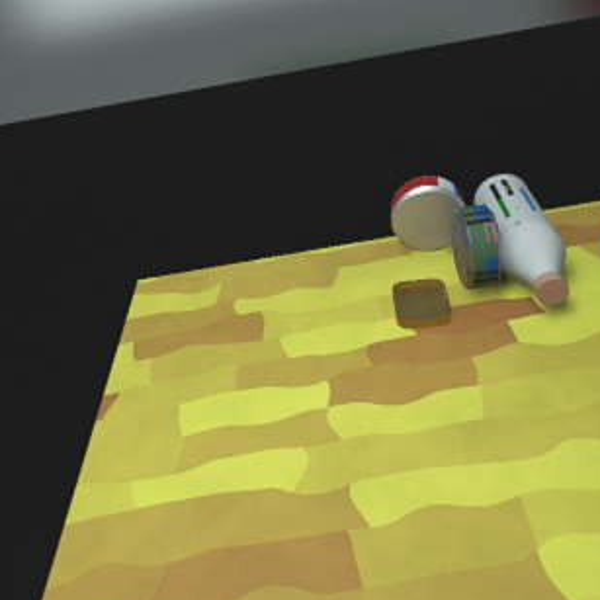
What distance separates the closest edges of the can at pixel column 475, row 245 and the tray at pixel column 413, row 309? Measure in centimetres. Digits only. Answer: 2
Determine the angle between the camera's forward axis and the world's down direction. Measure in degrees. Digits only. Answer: 56
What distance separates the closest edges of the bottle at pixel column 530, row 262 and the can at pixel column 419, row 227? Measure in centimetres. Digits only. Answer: 2
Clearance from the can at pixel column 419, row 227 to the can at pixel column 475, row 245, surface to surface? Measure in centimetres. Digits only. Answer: 2
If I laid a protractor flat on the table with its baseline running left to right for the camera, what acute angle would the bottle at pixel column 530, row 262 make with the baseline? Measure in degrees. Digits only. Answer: 88
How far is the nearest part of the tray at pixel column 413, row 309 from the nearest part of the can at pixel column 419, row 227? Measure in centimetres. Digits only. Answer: 7
